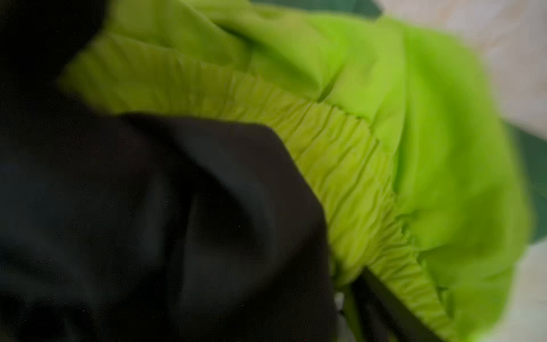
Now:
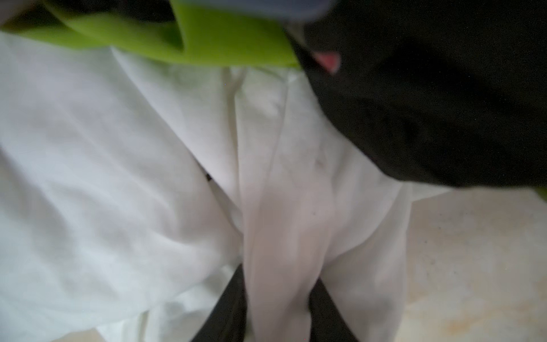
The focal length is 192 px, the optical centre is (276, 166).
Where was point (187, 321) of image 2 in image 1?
out of view
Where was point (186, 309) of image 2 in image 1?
out of view
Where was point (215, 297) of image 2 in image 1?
out of view
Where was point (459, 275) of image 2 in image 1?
out of view
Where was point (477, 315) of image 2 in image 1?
out of view
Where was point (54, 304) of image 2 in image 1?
out of view
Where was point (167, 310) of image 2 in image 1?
out of view
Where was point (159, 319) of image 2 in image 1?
out of view
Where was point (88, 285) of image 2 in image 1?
out of view
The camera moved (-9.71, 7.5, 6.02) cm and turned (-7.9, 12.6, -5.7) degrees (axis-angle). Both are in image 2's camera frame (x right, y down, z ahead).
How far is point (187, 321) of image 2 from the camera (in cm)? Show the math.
In image 1: out of view, so can't triangulate
Depth by eye: about 9.2 cm
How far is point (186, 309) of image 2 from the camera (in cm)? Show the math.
In image 1: out of view, so can't triangulate
Depth by eye: about 9.2 cm
